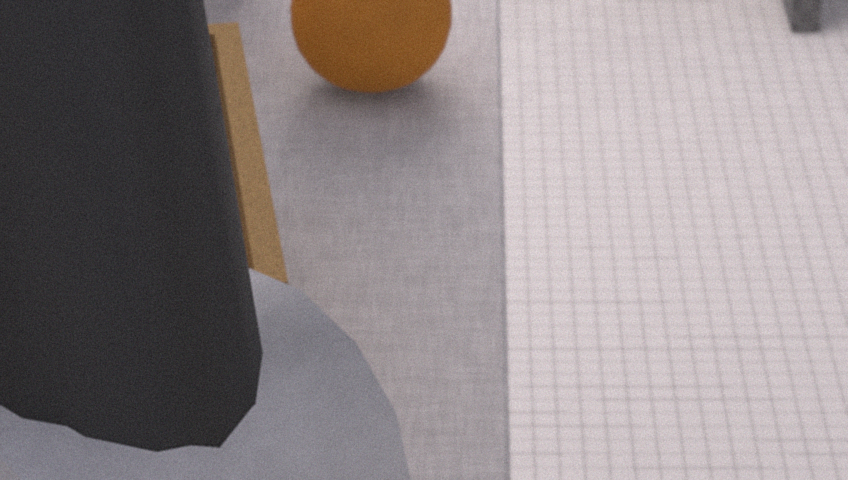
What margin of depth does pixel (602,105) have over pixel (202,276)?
About 191.6cm
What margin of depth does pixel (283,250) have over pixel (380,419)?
About 36.6cm
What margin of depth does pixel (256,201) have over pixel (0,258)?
About 29.3cm
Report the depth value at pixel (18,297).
About 46.0cm
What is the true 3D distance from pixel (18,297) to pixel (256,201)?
About 29.3cm
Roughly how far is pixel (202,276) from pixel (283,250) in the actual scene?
About 40.6cm
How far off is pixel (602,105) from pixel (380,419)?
About 189.5cm
